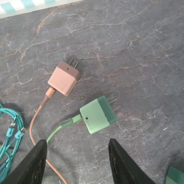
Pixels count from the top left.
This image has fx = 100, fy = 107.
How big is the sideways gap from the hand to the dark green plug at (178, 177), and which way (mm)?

I'd say 128 mm to the right.

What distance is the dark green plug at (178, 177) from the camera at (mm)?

I'd estimate 130 mm.

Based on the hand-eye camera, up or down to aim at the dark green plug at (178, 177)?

Down.

